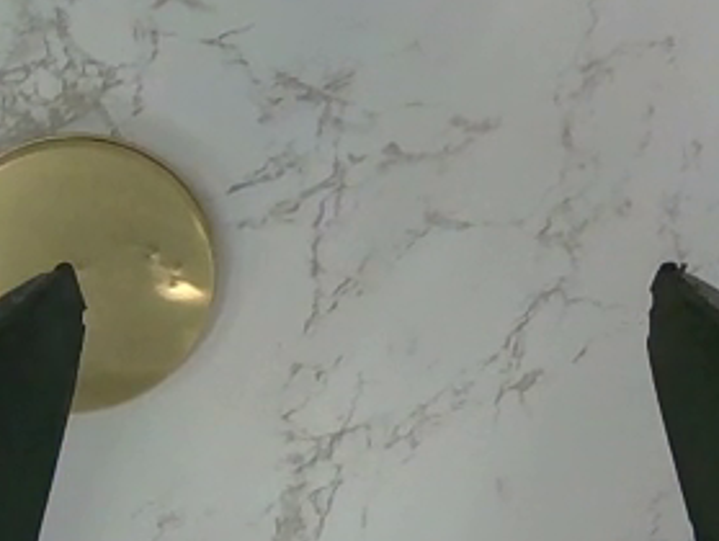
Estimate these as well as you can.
Question: Camera-to-surface at 21,209 range? (Unit: centimeters)
Answer: 29.5 cm

Question: Camera-to-surface at 124,189 range? (Unit: centimeters)
Answer: 30.0 cm

Question: Camera-to-surface at 21,364 range? (Unit: centimeters)
Answer: 12.8 cm

Question: Camera-to-surface at 310,153 range? (Unit: centimeters)
Answer: 32.1 cm

Question: Camera-to-surface at 630,307 range? (Unit: centimeters)
Answer: 36.5 cm

